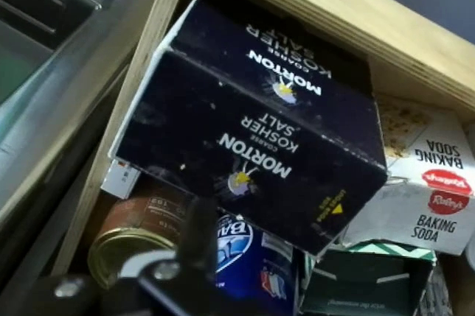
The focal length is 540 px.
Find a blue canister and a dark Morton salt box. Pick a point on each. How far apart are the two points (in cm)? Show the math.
Blue canister: at (254, 277), depth ≈ 35.6 cm
Dark Morton salt box: at (251, 130), depth ≈ 27.0 cm
Gap in the image plane ≈ 9.1 cm
Depth gap = 35.6 − 27.0 = 8.6 cm
Distance = √(gap in the image plane² + depth gap²) = √(9.1² + 8.6²) = 12.5 cm
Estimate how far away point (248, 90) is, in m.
0.26
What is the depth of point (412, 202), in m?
0.35
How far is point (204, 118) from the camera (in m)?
0.27
